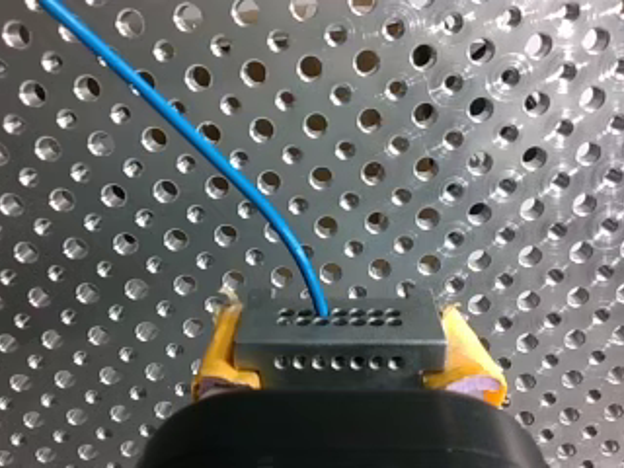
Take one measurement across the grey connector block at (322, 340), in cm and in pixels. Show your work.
Real size ≈ 4.0 cm
Opposite edges: (236, 340), (445, 340)
Size in the image = 445 - 236 = 209 px
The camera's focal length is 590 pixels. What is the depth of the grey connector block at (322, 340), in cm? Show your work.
Depth = focal length * real size / size in the image = 590 * 4.0 / 209 = 11.3 cm
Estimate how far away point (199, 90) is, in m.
0.21
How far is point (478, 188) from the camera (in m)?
0.23
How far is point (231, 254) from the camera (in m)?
0.23
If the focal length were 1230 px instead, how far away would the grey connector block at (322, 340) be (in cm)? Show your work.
Depth = focal length * real size / size in the image = 1230 * 4.0 / 209 = 23.5 cm
